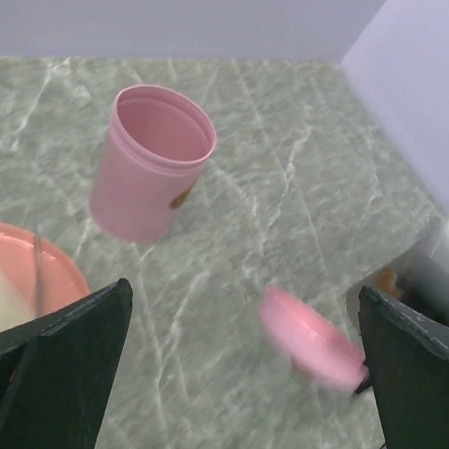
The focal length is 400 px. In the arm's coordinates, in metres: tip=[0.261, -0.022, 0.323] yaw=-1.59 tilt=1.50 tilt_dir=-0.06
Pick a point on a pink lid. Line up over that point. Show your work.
Pink lid: pixel (298, 330)
Where the gripper would land: (105, 430)
Gap right in the image ≈ 0.089 m
Gap up in the image ≈ 0.043 m
Image right, in the arm's axes = (cos(yaw), sin(yaw)) = (cos(-1.59), sin(-1.59)) = (-0.019, -1.000)
Image up, in the arm's axes = (-sin(yaw), cos(yaw)) = (1.000, -0.019)
Move = gap right × image right + gap up × image up = 0.089 × (-0.019, -1.000) + 0.043 × (1.000, -0.019) = (0.041, -0.090) m
Target = tip + move = (0.261, -0.022) + (0.041, -0.090) = (0.302, -0.112) m
Length of the move = √(0.041² + (-0.090)²) = 0.099 m
Lined up to begin with (within 0.02 m)? 0.099 ≥ 0.02, so no
